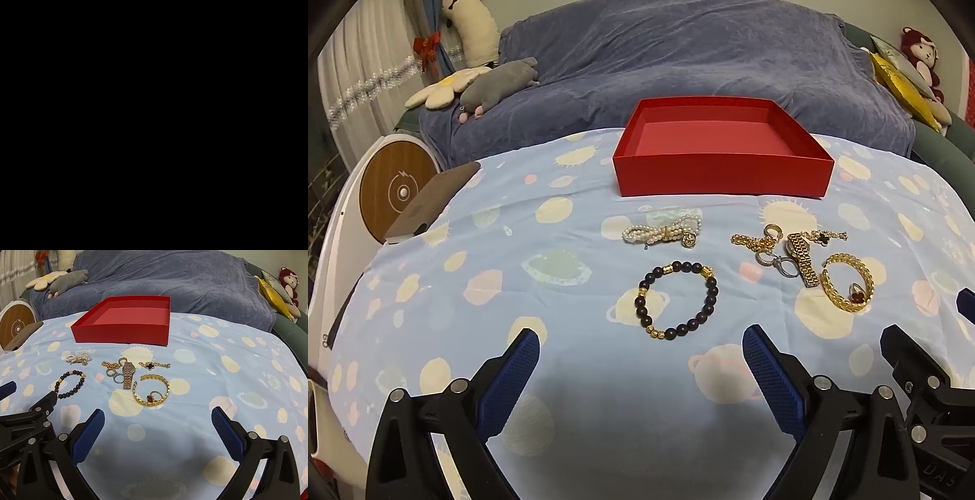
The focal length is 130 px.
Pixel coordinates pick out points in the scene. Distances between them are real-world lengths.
distance from pixel (165, 302) to pixel (226, 404) is roughly 38.5 centimeters
The empty red box @ (122, 334) has a depth from the camera of 26.7 centimeters.
Comparing pixel (165, 302) with pixel (176, 369), the object at greater depth is pixel (165, 302).
The distance between the lens and pixel (197, 298) is 71.7 centimeters.
From the lens, pixel (208, 373) is about 23.1 centimeters away.
Measured from the camera, pixel (226, 404) is 18.4 centimeters away.
From the lens, pixel (233, 327) is about 37.4 centimeters away.
